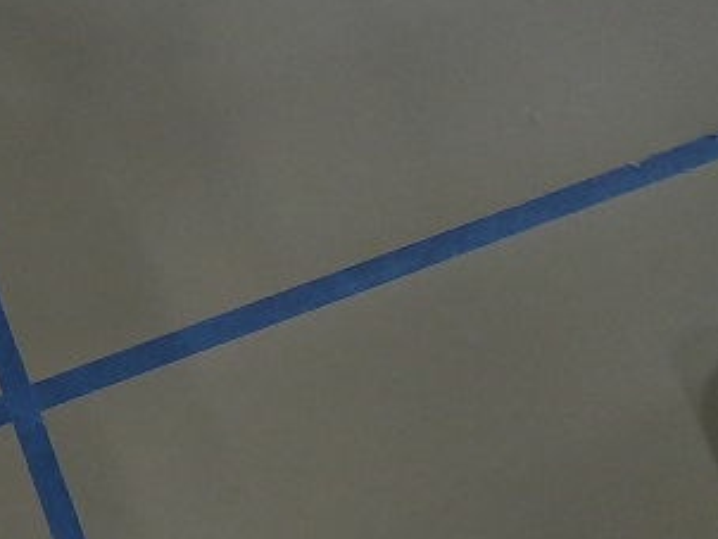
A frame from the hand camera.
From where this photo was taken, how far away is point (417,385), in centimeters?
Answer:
38.6 cm.
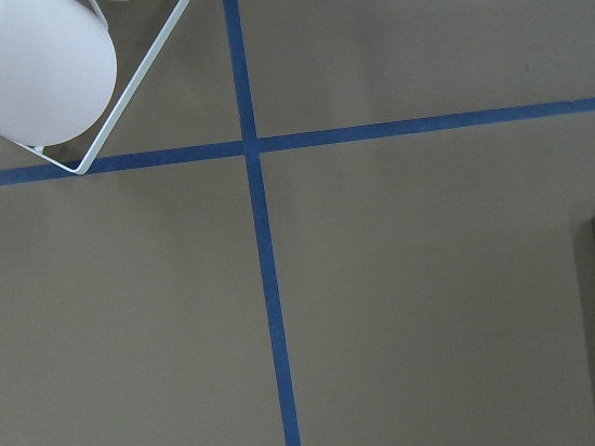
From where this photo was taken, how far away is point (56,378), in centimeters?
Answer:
32.1 cm.
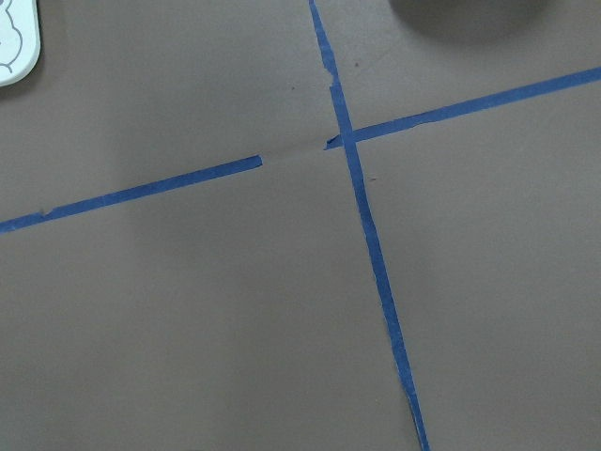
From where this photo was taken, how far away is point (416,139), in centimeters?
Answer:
34.3 cm.
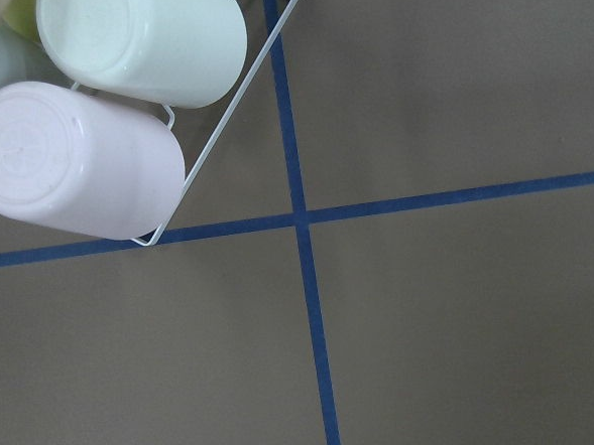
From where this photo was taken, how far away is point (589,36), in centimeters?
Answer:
35.8 cm.
